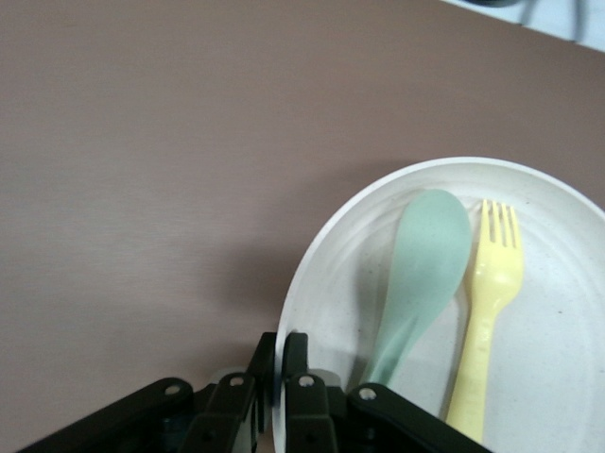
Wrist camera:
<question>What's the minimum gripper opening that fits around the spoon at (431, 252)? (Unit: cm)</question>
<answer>3.3cm</answer>
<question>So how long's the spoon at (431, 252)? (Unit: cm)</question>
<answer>8.4cm</answer>
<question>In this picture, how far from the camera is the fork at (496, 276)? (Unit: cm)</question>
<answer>18.4cm</answer>
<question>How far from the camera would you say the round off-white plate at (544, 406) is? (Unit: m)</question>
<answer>0.179m</answer>
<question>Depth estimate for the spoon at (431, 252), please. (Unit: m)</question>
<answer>0.177m</answer>
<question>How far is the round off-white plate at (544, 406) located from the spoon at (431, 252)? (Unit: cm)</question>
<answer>9.5cm</answer>
